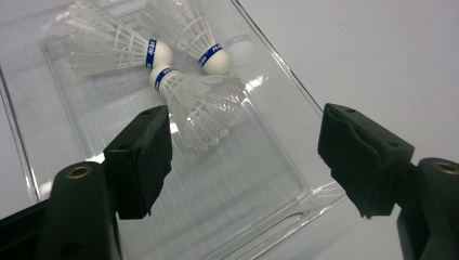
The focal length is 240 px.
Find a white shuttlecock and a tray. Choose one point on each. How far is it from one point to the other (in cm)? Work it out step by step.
White shuttlecock: pixel (174, 18), depth ≈ 19.0 cm
Tray: pixel (249, 190), depth ≈ 19.5 cm
Offset in the image plane ≈ 15.2 cm
Depth offset = 19.5 - 19.0 = 0.5 cm
Total distance = sqrt(offset in the image plane^2 + depth offset^2) = sqrt(15.2^2 + 0.5^2) = 15.2 cm
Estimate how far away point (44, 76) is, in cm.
21.8
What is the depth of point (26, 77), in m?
0.216
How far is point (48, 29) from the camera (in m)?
0.237
